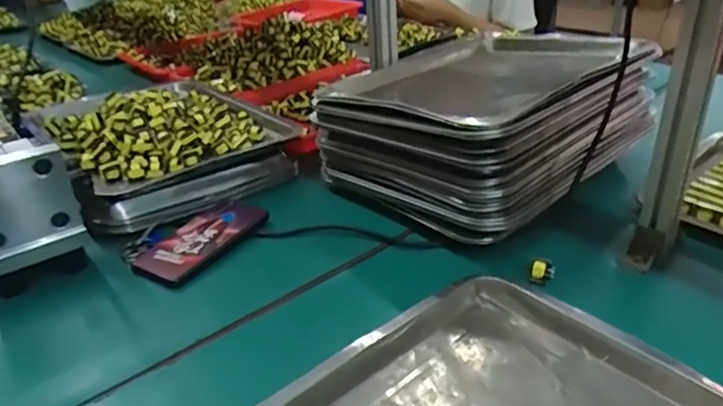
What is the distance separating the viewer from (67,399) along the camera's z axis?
462mm

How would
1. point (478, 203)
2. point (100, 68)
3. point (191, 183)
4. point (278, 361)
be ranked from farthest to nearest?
point (100, 68), point (191, 183), point (478, 203), point (278, 361)

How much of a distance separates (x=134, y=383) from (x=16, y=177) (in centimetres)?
24.3

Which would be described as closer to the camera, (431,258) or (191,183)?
(431,258)

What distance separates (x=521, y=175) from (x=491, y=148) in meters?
0.04

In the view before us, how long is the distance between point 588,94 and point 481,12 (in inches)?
40.98

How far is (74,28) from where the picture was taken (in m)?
1.84

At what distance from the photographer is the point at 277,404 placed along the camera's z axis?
1.383ft

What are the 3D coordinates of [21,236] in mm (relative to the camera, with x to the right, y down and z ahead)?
(-345, 34, 582)

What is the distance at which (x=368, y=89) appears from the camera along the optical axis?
80.9 cm

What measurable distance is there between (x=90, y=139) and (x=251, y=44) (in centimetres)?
50.0

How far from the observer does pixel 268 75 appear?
1185 millimetres

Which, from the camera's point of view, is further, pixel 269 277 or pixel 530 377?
pixel 269 277

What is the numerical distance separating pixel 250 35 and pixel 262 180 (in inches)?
21.05

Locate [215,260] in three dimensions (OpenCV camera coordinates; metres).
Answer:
(-0.162, 0.064, 0.636)

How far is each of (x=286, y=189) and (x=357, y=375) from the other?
404 millimetres

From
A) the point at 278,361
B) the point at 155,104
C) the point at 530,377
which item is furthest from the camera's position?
the point at 155,104

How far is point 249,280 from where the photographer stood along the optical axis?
609mm

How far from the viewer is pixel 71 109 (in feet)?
3.15

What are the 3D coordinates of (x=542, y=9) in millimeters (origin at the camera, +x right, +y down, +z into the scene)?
(758, -810, 2403)

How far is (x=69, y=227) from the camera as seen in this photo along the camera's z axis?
609mm

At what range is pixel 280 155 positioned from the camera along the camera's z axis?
0.82m

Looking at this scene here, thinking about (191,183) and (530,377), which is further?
(191,183)
